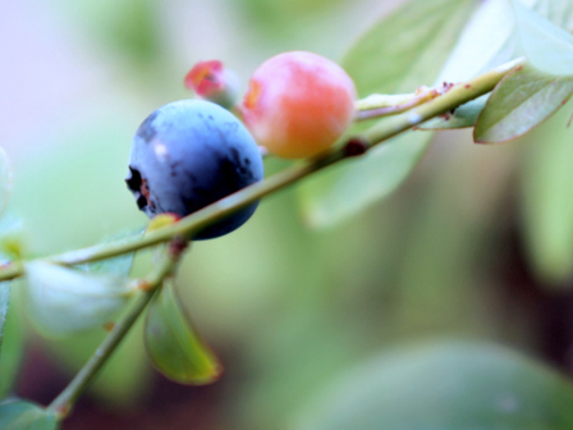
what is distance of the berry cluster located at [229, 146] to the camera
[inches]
3.7 inches

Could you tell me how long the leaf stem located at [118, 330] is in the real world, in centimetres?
2.1 centimetres

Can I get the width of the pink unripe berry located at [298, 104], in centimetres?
1.1 centimetres

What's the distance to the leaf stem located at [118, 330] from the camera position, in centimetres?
9.4 centimetres

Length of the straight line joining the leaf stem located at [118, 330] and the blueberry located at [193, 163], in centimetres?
1.8 centimetres

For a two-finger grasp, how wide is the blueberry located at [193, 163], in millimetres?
13 millimetres

